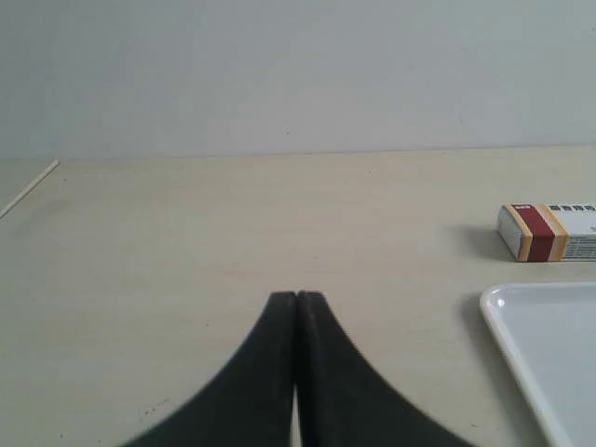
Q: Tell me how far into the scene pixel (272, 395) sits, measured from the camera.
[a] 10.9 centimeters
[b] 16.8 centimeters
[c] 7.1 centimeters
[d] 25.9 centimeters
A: [c] 7.1 centimeters
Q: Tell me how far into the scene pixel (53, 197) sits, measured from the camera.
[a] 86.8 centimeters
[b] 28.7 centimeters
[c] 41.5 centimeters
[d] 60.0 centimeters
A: [d] 60.0 centimeters
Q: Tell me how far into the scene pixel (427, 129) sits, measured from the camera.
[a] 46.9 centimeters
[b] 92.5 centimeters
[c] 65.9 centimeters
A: [c] 65.9 centimeters
